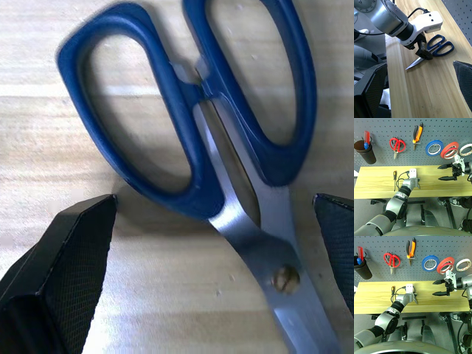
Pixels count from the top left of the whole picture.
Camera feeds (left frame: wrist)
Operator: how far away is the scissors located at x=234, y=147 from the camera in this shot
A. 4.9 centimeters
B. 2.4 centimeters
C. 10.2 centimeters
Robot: C
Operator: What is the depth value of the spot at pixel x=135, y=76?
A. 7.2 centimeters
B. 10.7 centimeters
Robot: B
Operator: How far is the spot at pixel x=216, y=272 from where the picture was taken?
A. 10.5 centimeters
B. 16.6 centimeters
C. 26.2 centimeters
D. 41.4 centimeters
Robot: A
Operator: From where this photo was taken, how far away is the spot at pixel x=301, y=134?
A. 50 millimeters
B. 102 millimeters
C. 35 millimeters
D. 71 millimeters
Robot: B
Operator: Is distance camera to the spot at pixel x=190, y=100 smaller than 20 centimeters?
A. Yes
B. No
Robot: A
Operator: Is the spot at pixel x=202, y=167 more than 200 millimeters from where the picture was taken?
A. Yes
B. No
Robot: B
